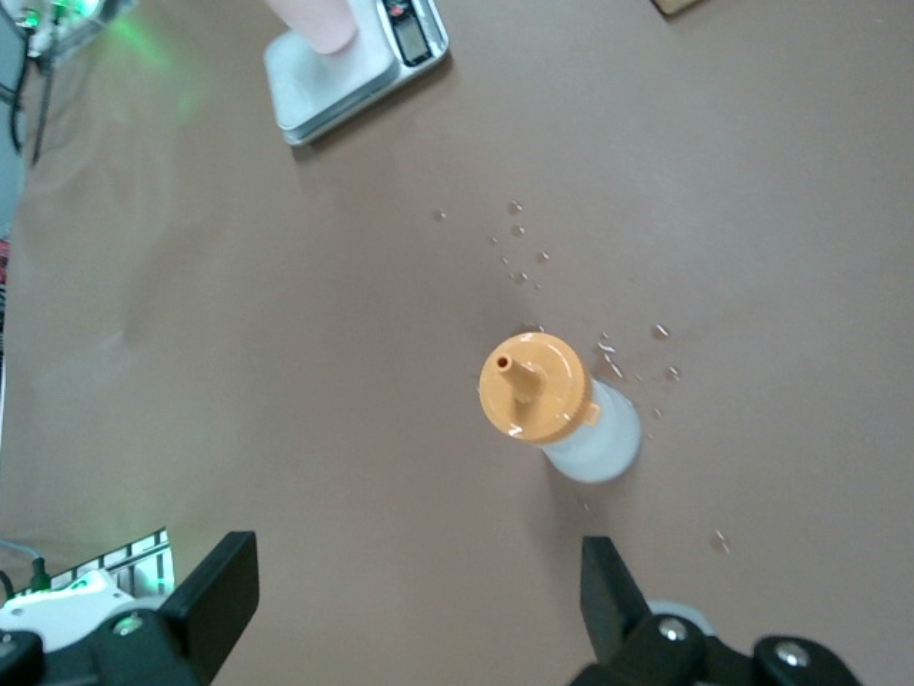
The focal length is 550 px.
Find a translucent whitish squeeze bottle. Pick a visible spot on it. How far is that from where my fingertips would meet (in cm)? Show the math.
Where the fingertips would meet: at (424, 546), depth: about 16.4 cm
Translucent whitish squeeze bottle: at (540, 396), depth: about 25.9 cm
Forward = object depth - fingertip depth = 25.9 - 16.4 = 9.5 cm
Right of the fingertips: about 4.8 cm
Down from the fingertips: about -3.6 cm
Straight-line distance = sqrt(forward^2 + right^2 + down^2) = sqrt(9.5^2 + 4.8^2 + (-3.6)^2) = 11.2 cm
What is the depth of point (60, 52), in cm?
91.7
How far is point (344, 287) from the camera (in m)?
0.535
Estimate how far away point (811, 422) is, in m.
0.351
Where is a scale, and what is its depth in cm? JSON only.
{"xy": [319, 92], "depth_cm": 57.7}
